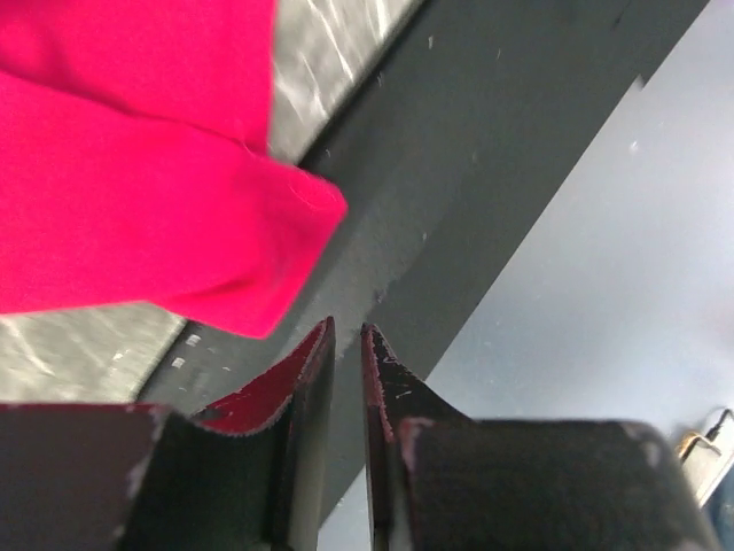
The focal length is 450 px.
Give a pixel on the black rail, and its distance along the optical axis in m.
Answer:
(482,172), 0.215 m

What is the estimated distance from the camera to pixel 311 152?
18.1 cm

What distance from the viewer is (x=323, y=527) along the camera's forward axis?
9.64 inches

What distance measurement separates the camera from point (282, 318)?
19.5 cm

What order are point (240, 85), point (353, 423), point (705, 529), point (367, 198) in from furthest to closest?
point (353, 423), point (367, 198), point (240, 85), point (705, 529)

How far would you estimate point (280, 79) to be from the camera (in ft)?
0.547

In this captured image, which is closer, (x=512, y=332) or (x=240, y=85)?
(x=240, y=85)

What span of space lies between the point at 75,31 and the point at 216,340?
0.381 ft

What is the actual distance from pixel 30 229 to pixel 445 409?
0.144 m

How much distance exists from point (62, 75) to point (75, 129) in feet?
0.052

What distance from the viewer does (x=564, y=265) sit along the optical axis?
0.859 ft

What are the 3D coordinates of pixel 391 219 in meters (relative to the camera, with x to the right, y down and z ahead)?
(0.012, -0.026, 0.202)

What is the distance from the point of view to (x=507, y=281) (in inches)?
9.66

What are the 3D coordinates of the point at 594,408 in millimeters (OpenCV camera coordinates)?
(166, 94, 323)

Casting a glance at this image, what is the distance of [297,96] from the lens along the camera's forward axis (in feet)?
0.562

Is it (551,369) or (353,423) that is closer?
(353,423)

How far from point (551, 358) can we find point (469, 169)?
144 millimetres

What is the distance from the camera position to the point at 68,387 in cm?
16.9
